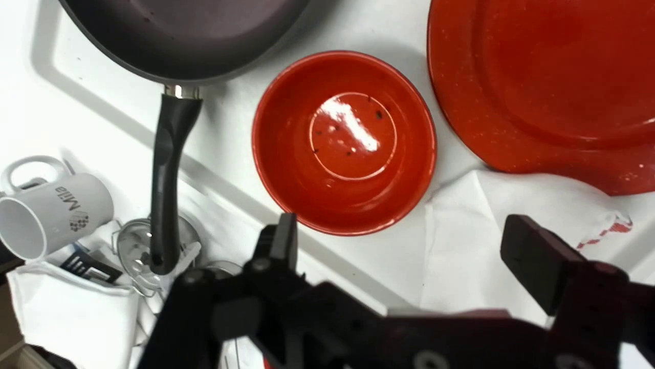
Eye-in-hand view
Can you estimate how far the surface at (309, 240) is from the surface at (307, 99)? 15.9 centimetres
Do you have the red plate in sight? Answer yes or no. yes
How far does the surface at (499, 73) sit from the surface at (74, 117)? 49.5 centimetres
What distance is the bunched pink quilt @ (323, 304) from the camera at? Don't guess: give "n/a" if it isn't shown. n/a
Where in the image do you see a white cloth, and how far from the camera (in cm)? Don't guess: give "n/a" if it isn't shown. (476, 236), 35.2 centimetres
